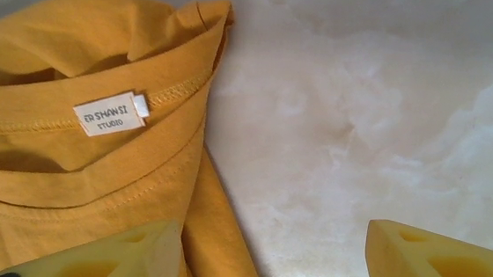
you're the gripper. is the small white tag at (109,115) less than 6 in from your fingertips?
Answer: yes
